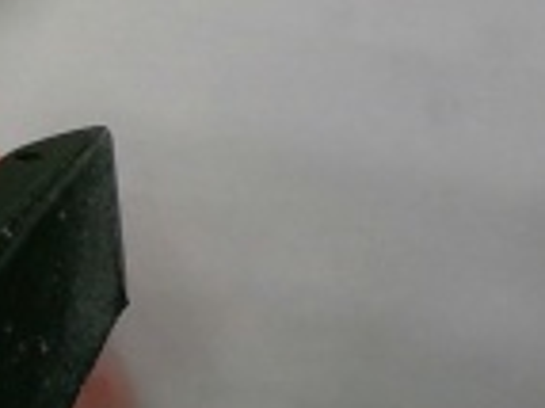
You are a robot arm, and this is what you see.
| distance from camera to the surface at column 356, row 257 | 14.3 centimeters. |
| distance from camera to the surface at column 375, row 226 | 14.5 centimeters. |
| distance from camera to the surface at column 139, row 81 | 17.0 centimeters. |
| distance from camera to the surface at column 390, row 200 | 14.7 centimeters. |
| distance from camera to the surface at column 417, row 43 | 16.3 centimeters. |
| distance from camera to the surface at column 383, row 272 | 14.1 centimeters. |
